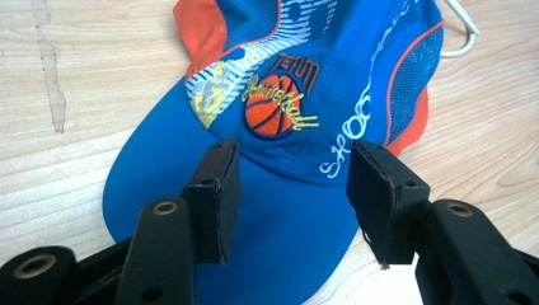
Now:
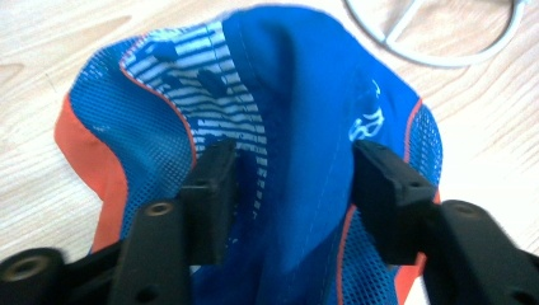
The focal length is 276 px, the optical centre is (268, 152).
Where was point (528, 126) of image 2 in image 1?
[481, 97]
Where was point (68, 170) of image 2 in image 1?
[167, 40]
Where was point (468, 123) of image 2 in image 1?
[442, 86]
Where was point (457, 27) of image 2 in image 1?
hidden
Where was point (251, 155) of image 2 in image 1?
[326, 4]
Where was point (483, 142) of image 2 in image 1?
[453, 99]
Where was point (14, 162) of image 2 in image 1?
[131, 25]
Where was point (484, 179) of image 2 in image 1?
[454, 119]
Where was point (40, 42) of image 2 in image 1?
out of view
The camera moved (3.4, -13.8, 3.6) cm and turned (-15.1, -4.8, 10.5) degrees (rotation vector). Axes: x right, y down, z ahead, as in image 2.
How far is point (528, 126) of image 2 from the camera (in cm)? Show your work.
In image 1: (481, 97)
Lens distortion: small
Without the rotation = (481, 97) rotated by (15.1, 4.8, -10.5) degrees = (526, -43)
Shift in y = -43 - 126 = -169 px
Pixels from centre = -43 - 152 = -195 px
Depth = (focal length * move down - pixels from centre * move ahead) / shift = (276 * (-13.8) - (-195) * 3.6) / (-169) = (-3808.8 - (-702)) / (-169) = -3106.8 / (-169) = 18.4 cm
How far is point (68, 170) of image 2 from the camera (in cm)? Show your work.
In image 1: (167, 40)
Lens distortion: small
Without the rotation = (167, 40) rotated by (15.1, 4.8, -10.5) degrees = (152, -29)
Shift in y = -29 - 170 = -199 px
Pixels from centre = -29 - 152 = -181 px
Depth = (focal length * move down - pixels from centre * move ahead) / shift = (276 * (-13.8) - (-181) * 3.6) / (-199) = (-3808.8 - (-651.6)) / (-199) = -3157.2 / (-199) = 15.9 cm
